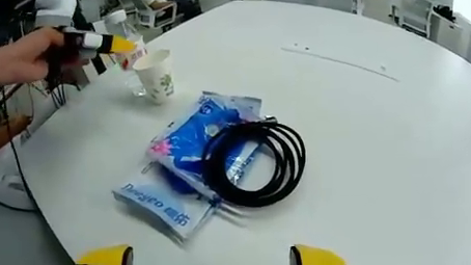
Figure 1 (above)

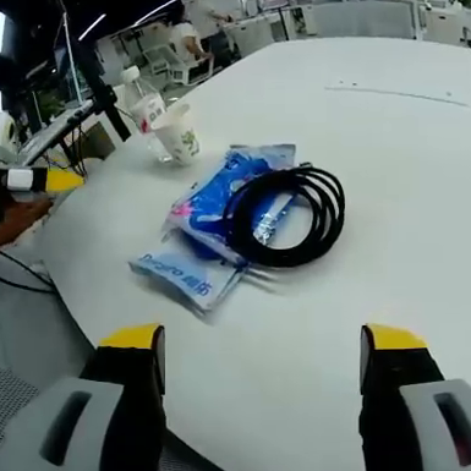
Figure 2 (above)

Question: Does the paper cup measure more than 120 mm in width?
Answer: No

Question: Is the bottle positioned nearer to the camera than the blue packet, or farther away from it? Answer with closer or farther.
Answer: Farther

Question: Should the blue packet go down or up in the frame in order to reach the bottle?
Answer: Up

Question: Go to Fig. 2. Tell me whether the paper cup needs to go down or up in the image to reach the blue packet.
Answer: Down

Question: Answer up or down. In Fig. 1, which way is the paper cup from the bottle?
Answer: Down

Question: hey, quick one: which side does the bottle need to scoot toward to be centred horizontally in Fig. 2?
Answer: Right

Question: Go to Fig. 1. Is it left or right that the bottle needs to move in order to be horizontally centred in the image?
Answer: Right

